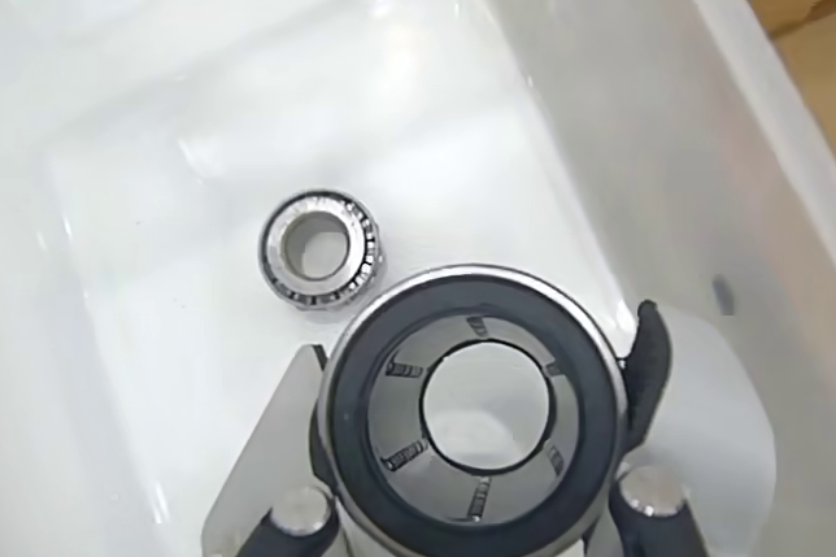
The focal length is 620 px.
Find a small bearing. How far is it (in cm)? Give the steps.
Position in the image: (322, 244)
Endpoints: (260, 260), (377, 240)
Span in the image = sqrt((377 - 260)^2 + (260 - 240)^2) = 119 px
Physical span ≈ 3.7 cm
Depth = focal length * physical span / span in the image = 620 * 3.7 / 119 = 19.3 cm
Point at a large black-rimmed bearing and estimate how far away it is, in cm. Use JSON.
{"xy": [471, 433], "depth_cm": 18.4}
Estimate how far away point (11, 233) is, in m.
0.215
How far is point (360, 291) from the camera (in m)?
0.193
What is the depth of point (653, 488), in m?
0.085
